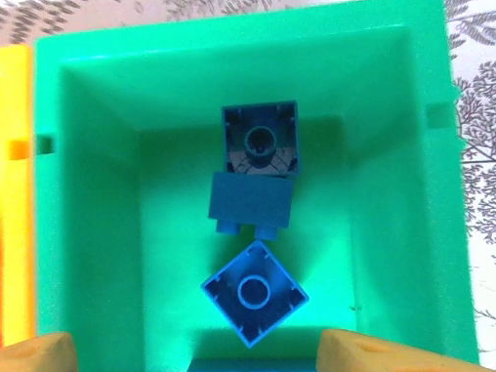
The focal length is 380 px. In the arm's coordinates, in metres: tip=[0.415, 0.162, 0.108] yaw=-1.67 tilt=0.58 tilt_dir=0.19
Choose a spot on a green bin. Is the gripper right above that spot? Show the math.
Green bin: pixel (102, 164)
Going straight down, the gripper lands at: (224, 308)
Gap right in the picture ≈ -0.042 m
Gap up in the picture ≈ 0.056 m
Picture right, in the arm's axes = (cos(yaw), sin(yaw)) = (cos(-1.67), sin(-1.67)) = (-0.099, -0.995)
Picture up, in the arm's axes = (-sin(yaw), cos(yaw)) = (0.995, -0.099)
Move = gap right × picture right + gap up × picture up = -0.042 × (-0.099, -0.995) + 0.056 × (0.995, -0.099) = (0.060, 0.036) m
New position = tip + move = (0.415, 0.162) + (0.060, 0.036) = (0.475, 0.198) m
Length of the move = √(0.060² + 0.036²) = 0.070 m
Lined up (within 0.02 m)? 0.070 ≥ 0.02, so no
